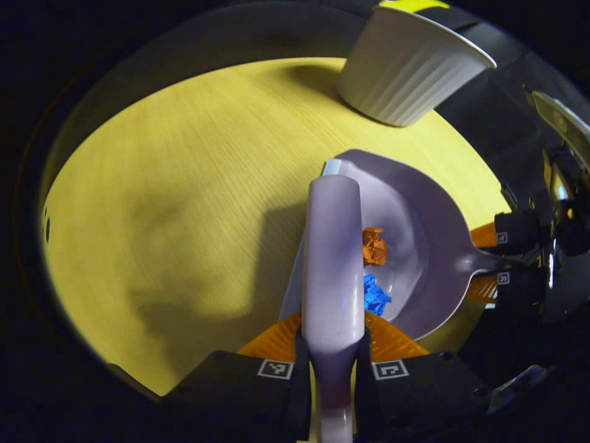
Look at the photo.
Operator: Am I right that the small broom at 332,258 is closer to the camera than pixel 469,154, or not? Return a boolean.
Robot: true
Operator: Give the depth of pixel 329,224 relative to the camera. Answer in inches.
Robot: 4.7in
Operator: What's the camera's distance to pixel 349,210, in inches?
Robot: 4.8in
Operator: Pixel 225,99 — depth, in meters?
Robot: 0.246m
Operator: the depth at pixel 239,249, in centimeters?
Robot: 18.1cm
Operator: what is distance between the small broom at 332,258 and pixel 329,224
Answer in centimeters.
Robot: 2.4cm
